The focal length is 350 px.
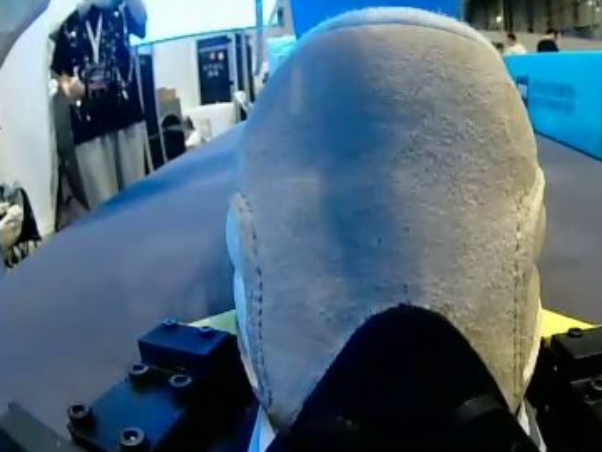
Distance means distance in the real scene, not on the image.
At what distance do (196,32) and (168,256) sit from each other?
1849 millimetres

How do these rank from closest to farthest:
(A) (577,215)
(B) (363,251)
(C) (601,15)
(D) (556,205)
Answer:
1. (B) (363,251)
2. (A) (577,215)
3. (D) (556,205)
4. (C) (601,15)

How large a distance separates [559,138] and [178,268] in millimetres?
523

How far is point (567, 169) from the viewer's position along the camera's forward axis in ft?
1.001

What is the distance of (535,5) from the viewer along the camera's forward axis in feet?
15.495

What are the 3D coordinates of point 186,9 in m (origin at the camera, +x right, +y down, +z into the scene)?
(-0.717, -1.141, 1.629)

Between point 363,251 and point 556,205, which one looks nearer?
point 363,251

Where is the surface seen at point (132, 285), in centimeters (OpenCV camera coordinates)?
(-11.9, 4.3, 22.5)

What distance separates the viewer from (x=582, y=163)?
315mm

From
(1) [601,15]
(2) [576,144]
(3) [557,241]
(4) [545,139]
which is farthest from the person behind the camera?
(1) [601,15]

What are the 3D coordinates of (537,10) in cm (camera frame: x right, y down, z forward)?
(441.8, -418.5, 473.5)

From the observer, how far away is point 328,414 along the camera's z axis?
0.186ft

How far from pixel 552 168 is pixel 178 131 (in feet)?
12.240

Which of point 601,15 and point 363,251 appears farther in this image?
point 601,15

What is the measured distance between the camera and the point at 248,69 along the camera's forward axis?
4230mm

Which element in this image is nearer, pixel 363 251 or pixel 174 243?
pixel 363 251

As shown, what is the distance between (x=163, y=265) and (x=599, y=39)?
23.030 feet

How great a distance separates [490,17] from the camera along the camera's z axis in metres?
5.389

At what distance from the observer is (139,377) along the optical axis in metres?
0.075

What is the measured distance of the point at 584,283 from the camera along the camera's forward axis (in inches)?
5.70

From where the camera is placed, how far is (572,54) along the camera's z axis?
33.0 centimetres

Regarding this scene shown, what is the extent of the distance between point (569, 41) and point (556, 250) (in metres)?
6.945

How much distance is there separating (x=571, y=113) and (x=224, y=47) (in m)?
4.695
